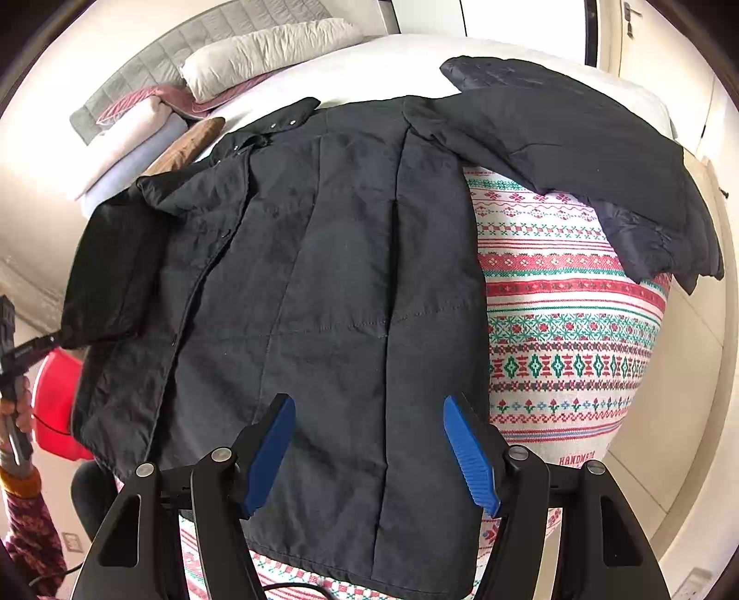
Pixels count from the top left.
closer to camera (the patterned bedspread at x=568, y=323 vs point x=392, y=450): Point x=392, y=450
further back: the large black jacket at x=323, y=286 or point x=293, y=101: Point x=293, y=101
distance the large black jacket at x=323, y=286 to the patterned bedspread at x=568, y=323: 206 millimeters
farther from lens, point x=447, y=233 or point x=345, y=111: Point x=345, y=111
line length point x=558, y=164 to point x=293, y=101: 723 millimeters
